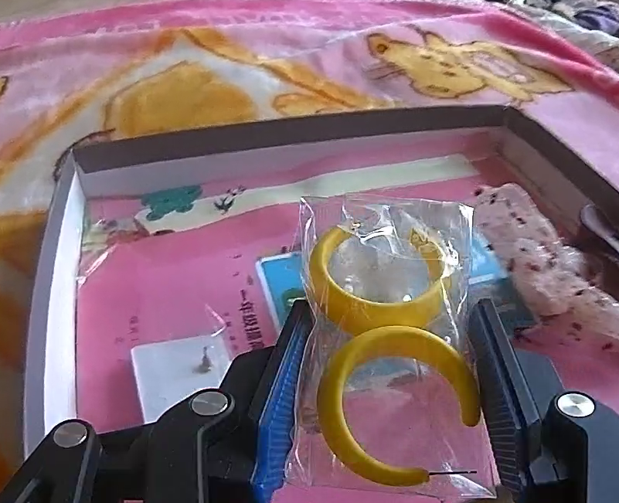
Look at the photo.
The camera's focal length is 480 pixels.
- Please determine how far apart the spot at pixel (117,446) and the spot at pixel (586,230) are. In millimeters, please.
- approx 246 millimeters
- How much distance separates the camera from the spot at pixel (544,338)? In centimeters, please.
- That's 20.2 centimeters.
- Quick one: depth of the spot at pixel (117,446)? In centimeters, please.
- 7.8 centimeters or so.
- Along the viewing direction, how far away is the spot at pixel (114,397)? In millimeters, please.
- It's roughly 180 millimeters from the lens.
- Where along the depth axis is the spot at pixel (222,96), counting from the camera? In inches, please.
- 14.8 inches or so.
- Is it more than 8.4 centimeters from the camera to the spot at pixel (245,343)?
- yes
